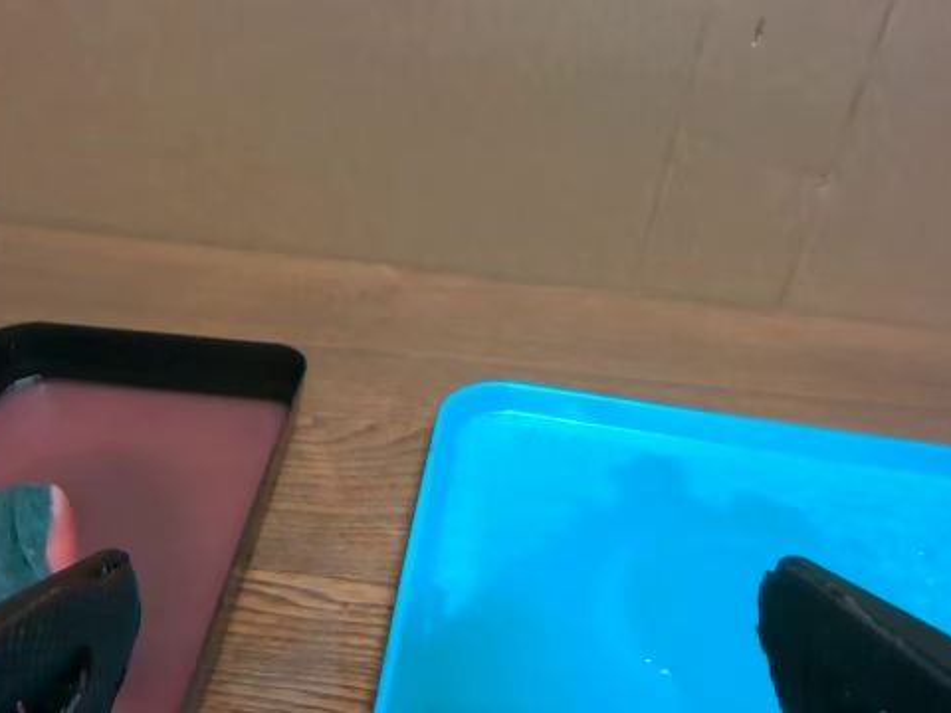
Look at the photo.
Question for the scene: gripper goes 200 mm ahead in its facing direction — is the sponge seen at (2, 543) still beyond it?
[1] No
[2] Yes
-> [1]
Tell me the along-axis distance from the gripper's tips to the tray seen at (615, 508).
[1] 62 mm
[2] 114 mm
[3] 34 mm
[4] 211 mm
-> [4]
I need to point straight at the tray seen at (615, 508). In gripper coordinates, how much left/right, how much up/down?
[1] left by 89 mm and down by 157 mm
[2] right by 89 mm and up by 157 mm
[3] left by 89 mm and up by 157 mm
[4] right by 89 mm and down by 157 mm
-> [4]
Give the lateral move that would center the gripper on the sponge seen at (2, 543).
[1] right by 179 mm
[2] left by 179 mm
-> [2]
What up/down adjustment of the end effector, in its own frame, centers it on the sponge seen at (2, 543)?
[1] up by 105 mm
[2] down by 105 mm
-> [2]
